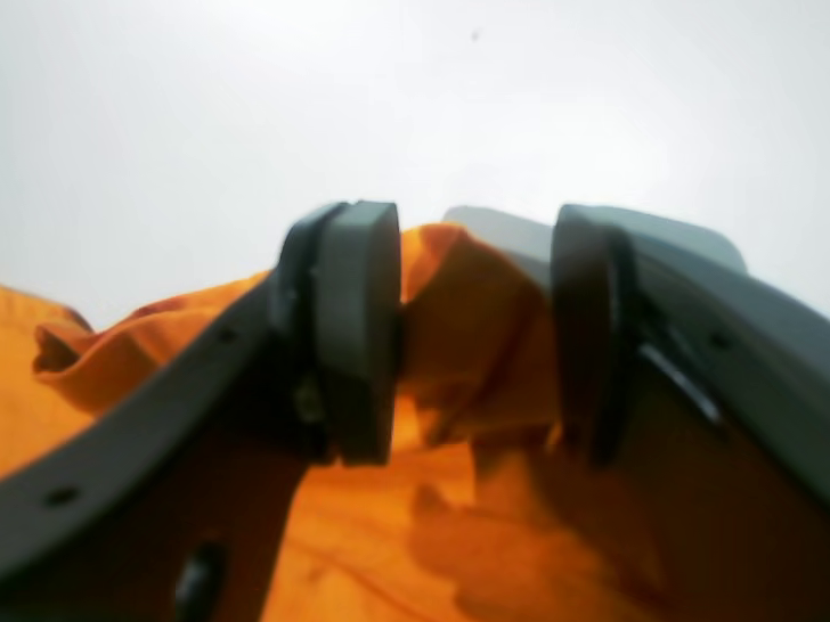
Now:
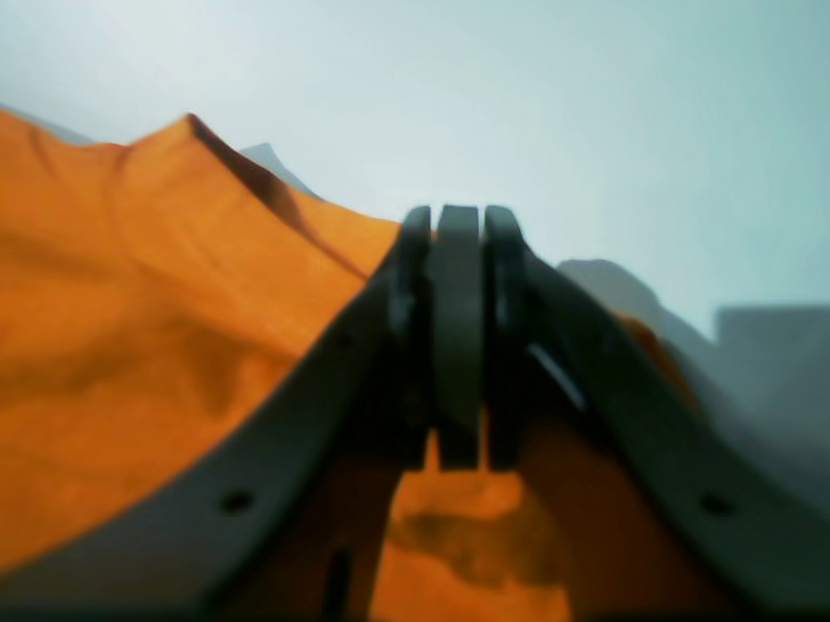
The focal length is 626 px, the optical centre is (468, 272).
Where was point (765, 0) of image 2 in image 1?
out of view
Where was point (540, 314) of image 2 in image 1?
on the gripper
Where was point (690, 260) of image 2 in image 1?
out of view
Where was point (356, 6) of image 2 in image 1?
out of view
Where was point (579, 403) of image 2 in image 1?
on the gripper
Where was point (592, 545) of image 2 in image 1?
on the gripper
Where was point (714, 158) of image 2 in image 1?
out of view
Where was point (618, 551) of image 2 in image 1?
on the gripper
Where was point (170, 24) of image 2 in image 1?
out of view
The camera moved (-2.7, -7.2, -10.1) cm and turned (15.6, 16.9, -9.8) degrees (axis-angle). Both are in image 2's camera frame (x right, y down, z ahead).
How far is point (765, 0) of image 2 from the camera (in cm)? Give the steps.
In image 1: out of view, so can't triangulate
Depth by eye ≈ 18.4 cm
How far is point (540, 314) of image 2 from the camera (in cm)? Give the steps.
In image 1: it moves with the camera, so can't triangulate
Depth by eye ≈ 9.0 cm
